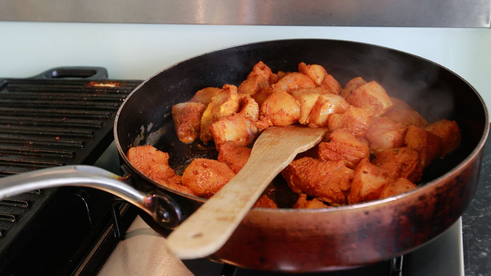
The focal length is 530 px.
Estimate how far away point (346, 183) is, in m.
0.403
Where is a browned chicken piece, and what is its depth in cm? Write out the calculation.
Pixel: (319, 179)
Edge pixels: (282, 171), (350, 185)
Size in the image = sqrt((350 - 282)^2 + (185 - 171)^2) = 69 px
Physical size: about 5.4 cm
Depth = focal length * physical size / size in the image = 530 * 5.4 / 69 = 41.5 cm
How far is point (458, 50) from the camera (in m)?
0.530
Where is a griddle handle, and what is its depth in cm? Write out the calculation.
Pixel: (74, 73)
Edge pixels: (30, 78), (106, 72)
Size in the image = sqrt((106 - 30)^2 + (78 - 72)^2) = 76 px
Physical size: about 9.2 cm
Depth = focal length * physical size / size in the image = 530 * 9.2 / 76 = 64.2 cm
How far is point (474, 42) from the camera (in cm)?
52.2
